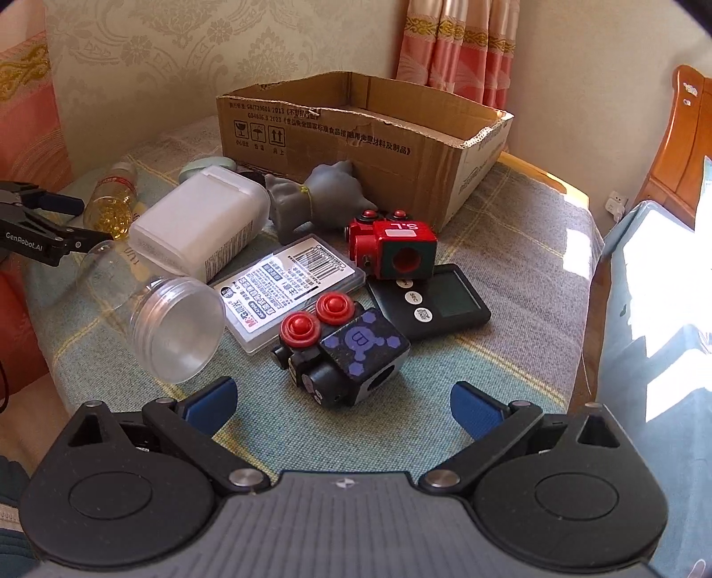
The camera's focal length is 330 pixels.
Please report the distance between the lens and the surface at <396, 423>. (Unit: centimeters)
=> Roughly 15.6 centimeters from the viewpoint.
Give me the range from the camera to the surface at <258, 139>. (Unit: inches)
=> Its depth is about 11.3 inches.
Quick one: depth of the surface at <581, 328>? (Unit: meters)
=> The depth is 0.206 meters.
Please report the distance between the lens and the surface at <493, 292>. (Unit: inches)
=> About 8.8 inches from the camera.
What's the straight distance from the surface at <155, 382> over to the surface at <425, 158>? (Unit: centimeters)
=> It comes to 22.5 centimeters.
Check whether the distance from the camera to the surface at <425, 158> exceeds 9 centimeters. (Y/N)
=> Y
